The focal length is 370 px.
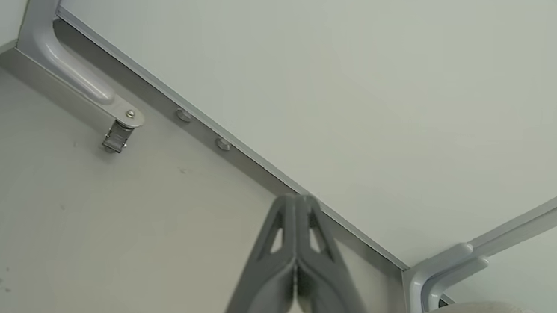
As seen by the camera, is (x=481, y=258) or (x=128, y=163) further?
(x=481, y=258)

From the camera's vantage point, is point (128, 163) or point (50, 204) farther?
point (128, 163)

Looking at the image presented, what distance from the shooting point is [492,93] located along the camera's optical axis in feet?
2.096

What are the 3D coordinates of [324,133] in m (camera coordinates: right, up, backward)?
(0.094, 0.045, -0.746)

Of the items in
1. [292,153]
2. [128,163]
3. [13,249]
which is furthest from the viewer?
[292,153]

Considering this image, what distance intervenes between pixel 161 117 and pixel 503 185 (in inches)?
27.16

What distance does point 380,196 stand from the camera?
0.800m

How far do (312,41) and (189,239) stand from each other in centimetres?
39.3

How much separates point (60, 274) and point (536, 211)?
86.7cm

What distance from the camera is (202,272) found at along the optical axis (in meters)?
0.571

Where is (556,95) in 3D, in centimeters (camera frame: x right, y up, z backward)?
(47.1, 10.5, -61.8)

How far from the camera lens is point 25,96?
1.801 feet

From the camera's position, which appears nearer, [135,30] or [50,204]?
[50,204]

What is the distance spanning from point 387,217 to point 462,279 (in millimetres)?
258

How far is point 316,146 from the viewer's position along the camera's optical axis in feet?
2.513

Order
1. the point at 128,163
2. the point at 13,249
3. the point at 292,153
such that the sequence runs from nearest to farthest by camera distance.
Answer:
the point at 13,249 → the point at 128,163 → the point at 292,153

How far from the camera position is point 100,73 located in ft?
2.318

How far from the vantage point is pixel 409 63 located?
644 mm

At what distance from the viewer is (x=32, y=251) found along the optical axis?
433 mm

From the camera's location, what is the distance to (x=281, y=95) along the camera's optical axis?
0.721m

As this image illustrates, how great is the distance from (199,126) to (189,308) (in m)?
0.393

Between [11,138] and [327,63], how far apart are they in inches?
19.55

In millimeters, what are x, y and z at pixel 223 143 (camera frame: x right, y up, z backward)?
(-118, 28, -808)
